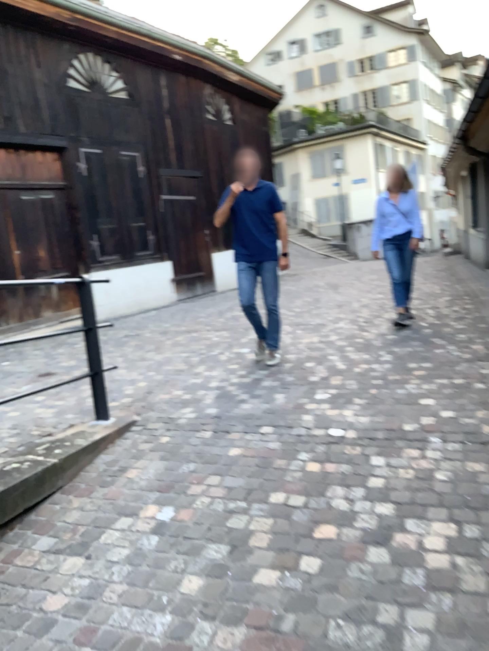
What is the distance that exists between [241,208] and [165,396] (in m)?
1.71

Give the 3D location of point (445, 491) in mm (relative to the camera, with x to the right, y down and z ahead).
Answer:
(895, 764, 2426)

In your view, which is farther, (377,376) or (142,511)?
(377,376)

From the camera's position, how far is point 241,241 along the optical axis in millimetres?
4711

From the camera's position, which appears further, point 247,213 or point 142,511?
point 247,213

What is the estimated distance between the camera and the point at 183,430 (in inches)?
137

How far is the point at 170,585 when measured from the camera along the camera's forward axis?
2.06m

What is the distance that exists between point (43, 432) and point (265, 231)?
2345 millimetres

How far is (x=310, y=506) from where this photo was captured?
8.09ft

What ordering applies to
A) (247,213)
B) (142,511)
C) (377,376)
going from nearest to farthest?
(142,511) < (377,376) < (247,213)

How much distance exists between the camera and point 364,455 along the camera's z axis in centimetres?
285

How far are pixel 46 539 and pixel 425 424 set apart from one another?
2070 millimetres

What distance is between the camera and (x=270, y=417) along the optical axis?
3559 mm

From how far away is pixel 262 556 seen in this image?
2.15m

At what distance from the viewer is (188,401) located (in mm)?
3992

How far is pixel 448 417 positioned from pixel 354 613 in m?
1.68

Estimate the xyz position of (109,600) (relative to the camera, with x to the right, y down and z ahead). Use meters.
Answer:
(-0.49, 1.04, 2.01)

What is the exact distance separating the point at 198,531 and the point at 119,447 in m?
1.13

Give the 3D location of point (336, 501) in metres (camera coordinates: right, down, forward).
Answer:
(0.42, 0.82, 2.47)

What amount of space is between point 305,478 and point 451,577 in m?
0.91

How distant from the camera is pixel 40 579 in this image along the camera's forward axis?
2189 mm

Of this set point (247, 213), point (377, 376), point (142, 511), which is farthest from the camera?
point (247, 213)
